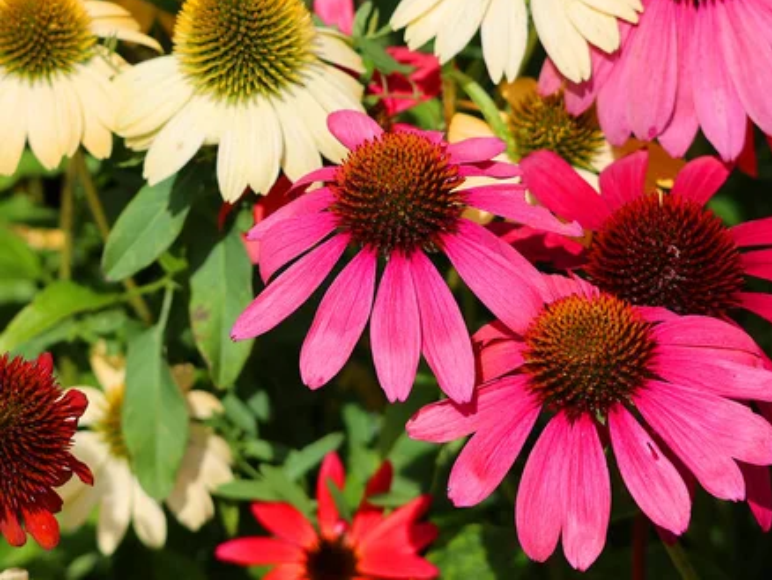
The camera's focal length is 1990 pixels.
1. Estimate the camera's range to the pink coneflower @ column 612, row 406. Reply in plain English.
The estimated depth of the pink coneflower @ column 612, row 406 from the camera is 400 millimeters.
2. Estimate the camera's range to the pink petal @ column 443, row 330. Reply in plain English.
The estimated depth of the pink petal @ column 443, row 330 from the camera is 398 millimeters.
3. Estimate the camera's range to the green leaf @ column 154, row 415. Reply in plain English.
The estimated depth of the green leaf @ column 154, row 415 from the camera is 465 millimeters.
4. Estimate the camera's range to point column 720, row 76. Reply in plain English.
The estimated depth of point column 720, row 76 from the camera is 454 millimeters.
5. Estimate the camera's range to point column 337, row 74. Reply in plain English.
The estimated depth of point column 337, row 74 from the camera is 450 millimeters.
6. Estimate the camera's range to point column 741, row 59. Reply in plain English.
The estimated depth of point column 741, row 59 from the camera is 456 millimeters.
